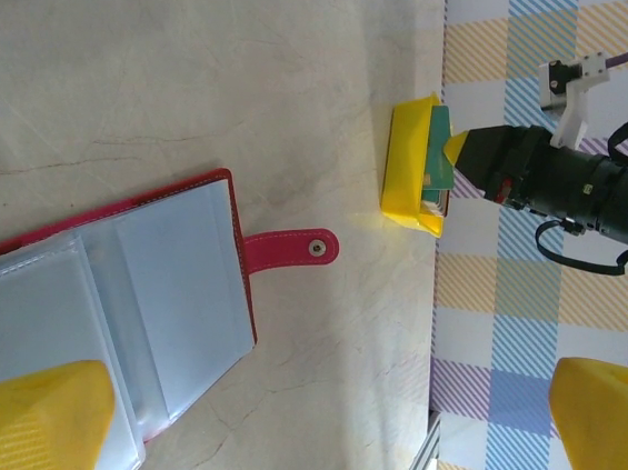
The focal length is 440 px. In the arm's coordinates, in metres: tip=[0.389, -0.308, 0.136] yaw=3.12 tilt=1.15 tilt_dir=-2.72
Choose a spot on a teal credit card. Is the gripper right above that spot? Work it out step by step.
Teal credit card: pixel (437, 171)
Spot straight below the gripper: (43, 324)
Offset right in the image ≈ 0.345 m
Offset up in the image ≈ 0.063 m
Image right, in the arm's axes = (cos(yaw), sin(yaw)) = (cos(3.12), sin(3.12)) = (-1.000, 0.022)
Image up, in the arm's axes = (-sin(yaw), cos(yaw)) = (-0.022, -1.000)
Move = offset right * image right + offset up * image up = 0.345 * (-1.000, 0.022) + 0.063 * (-0.022, -1.000) = (-0.346, -0.055) m
Target = tip + move = (0.389, -0.308) + (-0.346, -0.055) = (0.043, -0.363) m
Length of the move = sqrt((-0.346)^2 + (-0.055)^2) = 0.350 m
Lined up (within 0.02 m)? 0.350 >= 0.02, so no
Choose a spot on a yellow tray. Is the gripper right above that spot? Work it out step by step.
Yellow tray: pixel (405, 155)
Spot straight below the gripper: (43, 324)
Offset right in the image ≈ 0.323 m
Offset up in the image ≈ 0.079 m
Image right, in the arm's axes = (cos(yaw), sin(yaw)) = (cos(3.12), sin(3.12)) = (-1.000, 0.022)
Image up, in the arm's axes = (-sin(yaw), cos(yaw)) = (-0.022, -1.000)
Move = offset right * image right + offset up * image up = 0.323 * (-1.000, 0.022) + 0.079 * (-0.022, -1.000) = (-0.325, -0.072) m
Target = tip + move = (0.389, -0.308) + (-0.325, -0.072) = (0.064, -0.380) m
Length of the move = sqrt((-0.325)^2 + (-0.072)^2) = 0.333 m
Lined up (within 0.02 m)? 0.333 >= 0.02, so no
